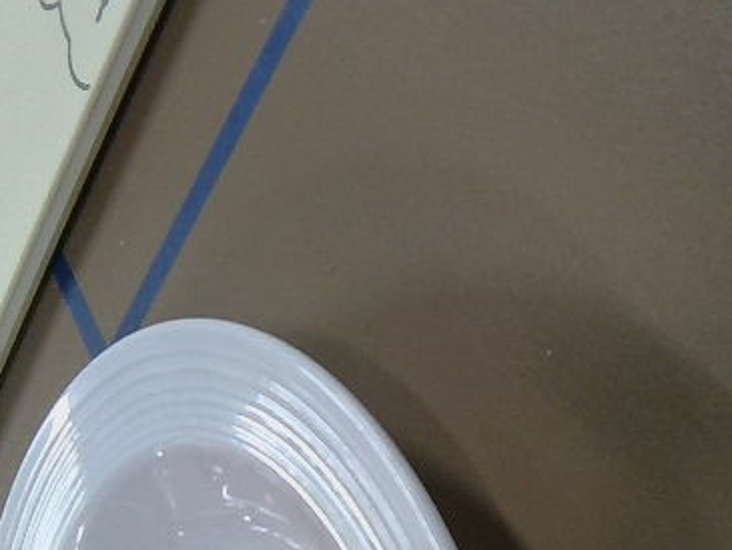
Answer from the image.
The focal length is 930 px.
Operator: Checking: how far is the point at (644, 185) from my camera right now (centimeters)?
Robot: 17.5
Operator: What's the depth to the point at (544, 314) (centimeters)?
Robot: 18.9
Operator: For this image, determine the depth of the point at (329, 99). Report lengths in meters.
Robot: 0.250
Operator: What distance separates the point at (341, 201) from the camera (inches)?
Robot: 9.5
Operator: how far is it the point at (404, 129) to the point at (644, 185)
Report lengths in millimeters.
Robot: 71
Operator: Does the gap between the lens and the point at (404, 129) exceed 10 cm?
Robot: Yes
